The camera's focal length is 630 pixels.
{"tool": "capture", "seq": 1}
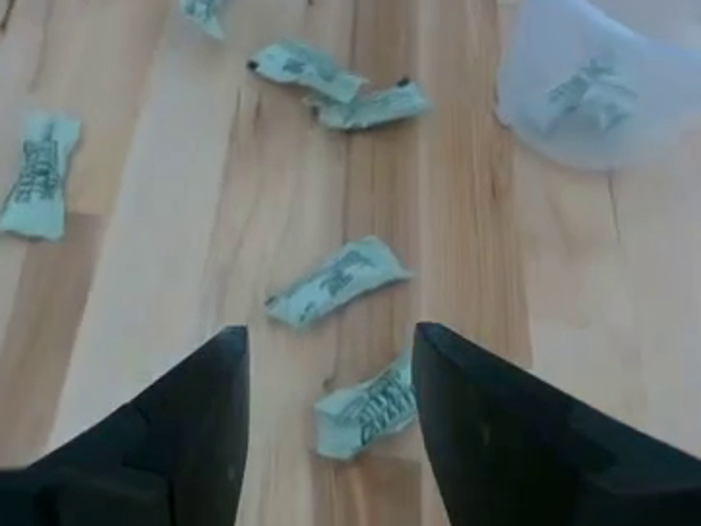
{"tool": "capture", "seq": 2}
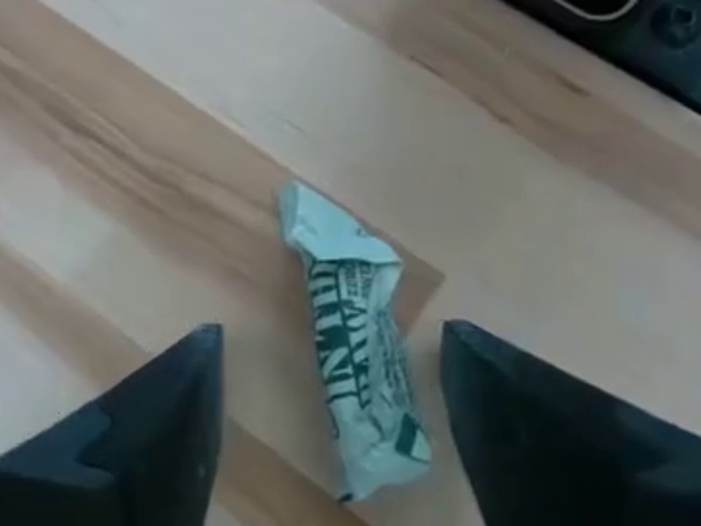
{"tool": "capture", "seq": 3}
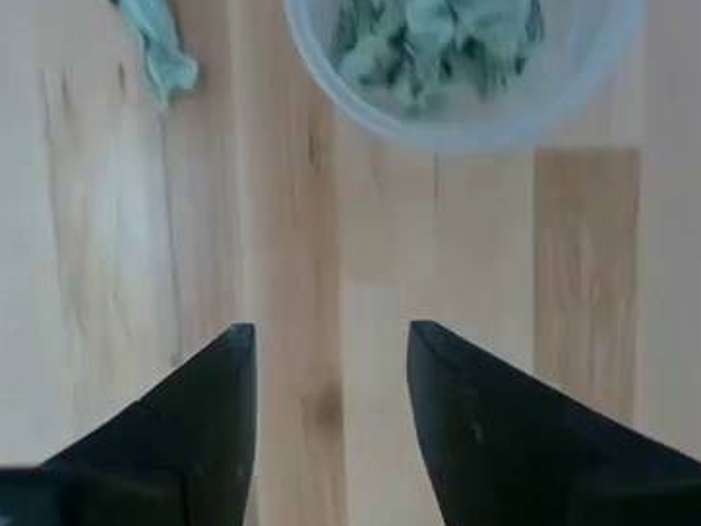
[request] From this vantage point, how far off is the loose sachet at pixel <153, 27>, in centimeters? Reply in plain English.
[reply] That's 26.9 cm.
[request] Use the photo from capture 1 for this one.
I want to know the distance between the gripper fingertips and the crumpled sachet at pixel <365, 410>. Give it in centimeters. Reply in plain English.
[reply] 11.8 cm from the fingertips.
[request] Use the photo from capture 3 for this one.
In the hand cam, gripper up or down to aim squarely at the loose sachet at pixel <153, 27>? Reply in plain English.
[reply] Up in the wrist-cam view.
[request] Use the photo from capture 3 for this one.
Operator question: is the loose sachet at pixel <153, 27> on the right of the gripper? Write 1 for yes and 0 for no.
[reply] 0
